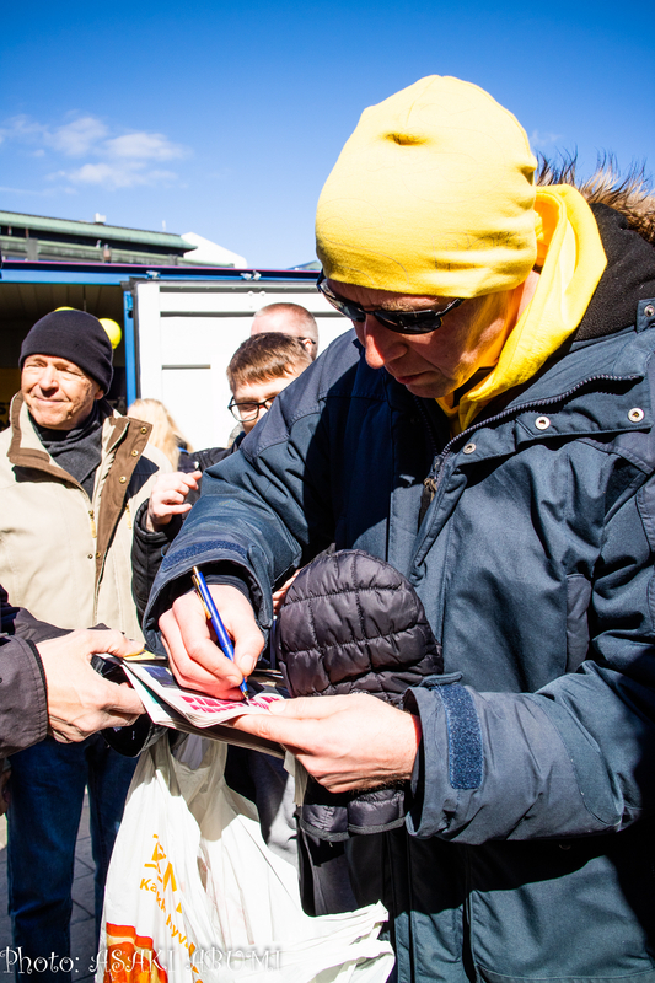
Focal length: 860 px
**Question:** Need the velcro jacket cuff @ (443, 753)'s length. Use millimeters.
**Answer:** 146 mm

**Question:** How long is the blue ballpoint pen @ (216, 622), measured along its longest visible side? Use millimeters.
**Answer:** 153 mm

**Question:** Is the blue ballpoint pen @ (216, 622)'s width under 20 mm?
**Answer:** Yes

